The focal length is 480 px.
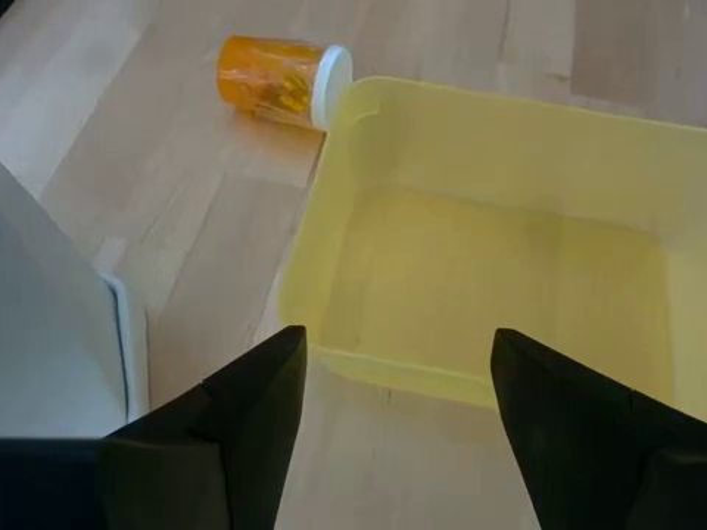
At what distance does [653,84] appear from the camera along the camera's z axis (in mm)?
303

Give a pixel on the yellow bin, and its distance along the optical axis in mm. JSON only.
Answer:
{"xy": [547, 252], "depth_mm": 250}

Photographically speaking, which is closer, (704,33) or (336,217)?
(336,217)

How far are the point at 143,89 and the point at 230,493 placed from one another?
299mm

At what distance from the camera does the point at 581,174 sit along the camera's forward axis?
0.233m

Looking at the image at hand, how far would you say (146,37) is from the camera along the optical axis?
1.056ft

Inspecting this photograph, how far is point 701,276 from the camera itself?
0.743 feet

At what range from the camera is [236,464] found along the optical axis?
0.216ft

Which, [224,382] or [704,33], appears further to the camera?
[704,33]

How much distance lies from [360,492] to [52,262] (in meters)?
0.146

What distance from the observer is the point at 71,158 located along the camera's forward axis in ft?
0.908

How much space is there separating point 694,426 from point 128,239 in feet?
0.837

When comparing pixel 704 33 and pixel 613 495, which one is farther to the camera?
pixel 704 33

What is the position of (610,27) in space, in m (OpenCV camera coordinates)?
(0.178, -0.165, 0.328)

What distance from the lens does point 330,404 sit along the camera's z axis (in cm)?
21.6

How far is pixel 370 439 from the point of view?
0.687 ft

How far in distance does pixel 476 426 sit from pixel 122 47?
31.9 centimetres

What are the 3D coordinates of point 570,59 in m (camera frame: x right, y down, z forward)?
(0.144, -0.136, 0.313)
